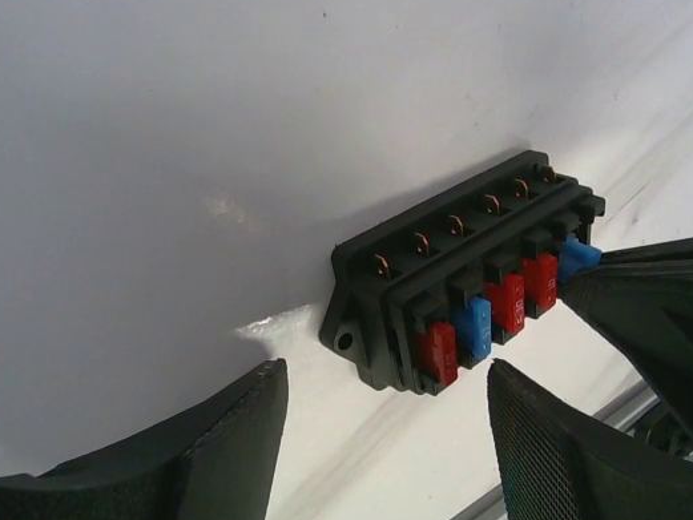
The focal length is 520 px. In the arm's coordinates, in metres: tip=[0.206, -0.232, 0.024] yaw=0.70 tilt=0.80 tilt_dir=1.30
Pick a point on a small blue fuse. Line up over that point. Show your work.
Small blue fuse: at (471, 321)
Spot straight below the gripper: (338, 347)
Offset right in the picture ~ 0.026 m
Offset up in the picture ~ 0.012 m
Picture right, in the arm's axes = (cos(yaw), sin(yaw)) = (cos(0.70), sin(0.70)) = (0.765, 0.644)
Picture up, in the arm's axes = (-sin(yaw), cos(yaw)) = (-0.644, 0.765)
Move = offset right * picture right + offset up * picture up = 0.026 * (0.765, 0.644) + 0.012 * (-0.644, 0.765) = (0.012, 0.026) m
Target = tip + move = (0.206, -0.232) + (0.012, 0.026) = (0.218, -0.206) m
Length of the move = sqrt(0.012**2 + 0.026**2) = 0.029 m
Lined up already (within 0.02 m)? 0.029 >= 0.02, so no
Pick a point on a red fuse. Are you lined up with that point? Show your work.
Red fuse: at (507, 297)
Spot straight below the gripper: (338, 347)
Offset right in the picture ~ 0.041 m
Offset up in the picture ~ 0.015 m
Picture right, in the arm's axes = (cos(yaw), sin(yaw)) = (cos(0.70), sin(0.70)) = (0.765, 0.644)
Picture up, in the arm's axes = (-sin(yaw), cos(yaw)) = (-0.644, 0.765)
Move = offset right * picture right + offset up * picture up = 0.041 * (0.765, 0.644) + 0.015 * (-0.644, 0.765) = (0.022, 0.038) m
Target = tip + move = (0.206, -0.232) + (0.022, 0.038) = (0.228, -0.194) m
Length of the move = sqrt(0.022**2 + 0.038**2) = 0.044 m
Lined up (within 0.02 m)? 0.044 >= 0.02, so no
